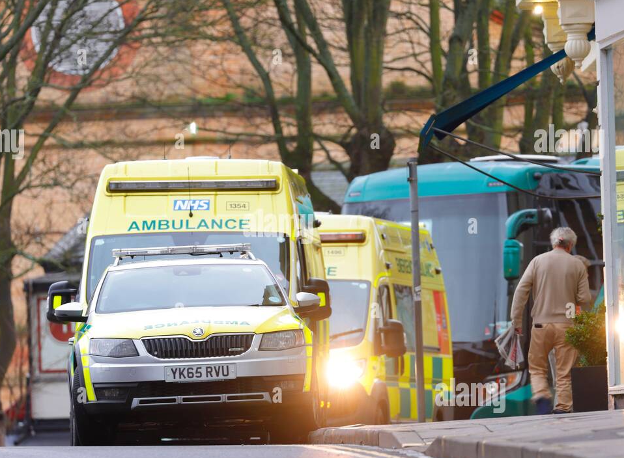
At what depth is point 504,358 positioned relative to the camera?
21312 millimetres

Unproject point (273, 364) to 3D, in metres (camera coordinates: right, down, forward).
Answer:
(-0.32, 1.16, 13.85)

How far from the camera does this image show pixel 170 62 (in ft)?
114

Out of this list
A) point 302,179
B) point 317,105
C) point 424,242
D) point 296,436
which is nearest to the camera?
point 296,436

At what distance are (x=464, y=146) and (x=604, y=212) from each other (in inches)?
485

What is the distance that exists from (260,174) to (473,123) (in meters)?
12.3

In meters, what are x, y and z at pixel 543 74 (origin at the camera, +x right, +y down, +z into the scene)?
(4.28, -2.86, 30.27)

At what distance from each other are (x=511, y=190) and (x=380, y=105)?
6.53 m

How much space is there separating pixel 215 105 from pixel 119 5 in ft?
35.3

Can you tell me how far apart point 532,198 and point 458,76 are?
6.09 meters

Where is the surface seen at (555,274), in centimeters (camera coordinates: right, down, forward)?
(254, 48, 1710)

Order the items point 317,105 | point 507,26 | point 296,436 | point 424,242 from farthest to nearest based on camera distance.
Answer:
point 317,105
point 507,26
point 424,242
point 296,436

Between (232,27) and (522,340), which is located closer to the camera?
(522,340)

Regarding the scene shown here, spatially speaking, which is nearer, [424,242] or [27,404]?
[424,242]

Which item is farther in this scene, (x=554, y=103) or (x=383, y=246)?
(x=554, y=103)

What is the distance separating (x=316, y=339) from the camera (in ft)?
55.1

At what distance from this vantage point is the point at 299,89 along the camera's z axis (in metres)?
30.1

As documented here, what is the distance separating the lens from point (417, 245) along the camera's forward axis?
19.1 m

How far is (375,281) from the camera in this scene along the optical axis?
2009 cm

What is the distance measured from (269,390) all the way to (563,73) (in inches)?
359

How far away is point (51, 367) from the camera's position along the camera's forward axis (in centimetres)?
3391

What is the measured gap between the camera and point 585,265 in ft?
56.5

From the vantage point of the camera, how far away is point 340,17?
3313cm
